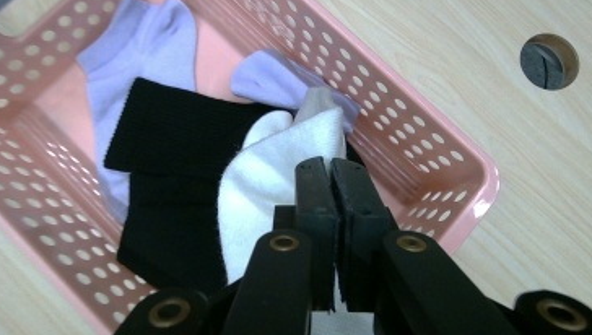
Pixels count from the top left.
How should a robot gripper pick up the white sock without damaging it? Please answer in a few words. Pinch the fabric gently.
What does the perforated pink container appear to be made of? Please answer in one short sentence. It appears to be made of plastic.
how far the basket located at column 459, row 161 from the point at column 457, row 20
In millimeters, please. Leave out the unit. 150
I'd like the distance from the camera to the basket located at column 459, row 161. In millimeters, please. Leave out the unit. 210
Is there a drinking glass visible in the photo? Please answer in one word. No
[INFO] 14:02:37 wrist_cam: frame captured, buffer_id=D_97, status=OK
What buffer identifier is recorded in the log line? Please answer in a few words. Buffer identifier D_97
